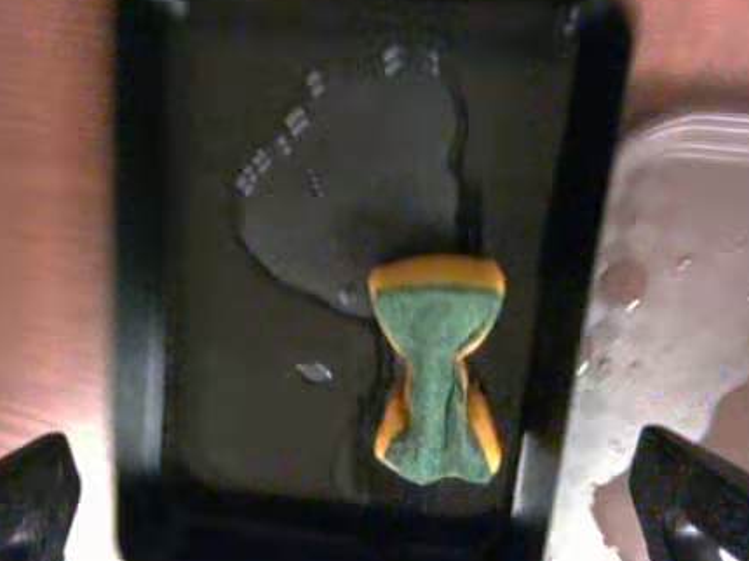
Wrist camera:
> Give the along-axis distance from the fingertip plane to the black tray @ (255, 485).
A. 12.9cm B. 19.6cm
A
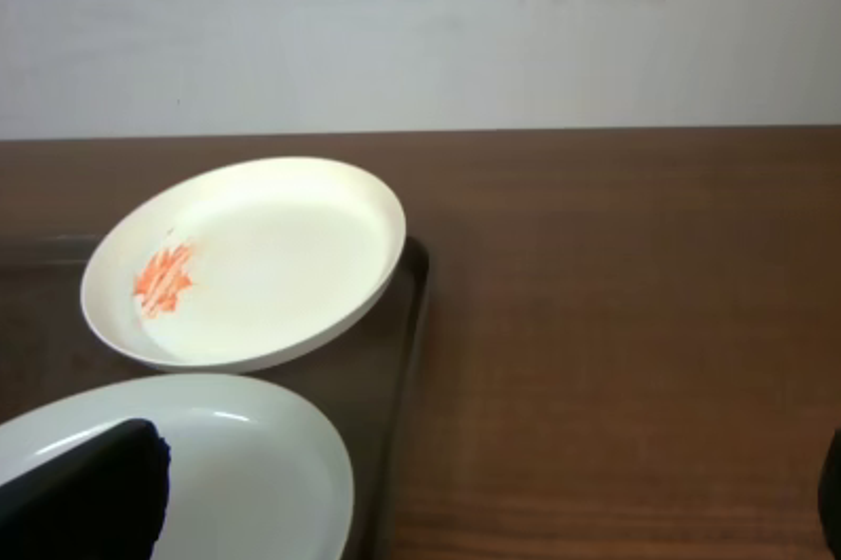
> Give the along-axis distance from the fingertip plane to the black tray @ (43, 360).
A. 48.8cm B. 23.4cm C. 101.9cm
B
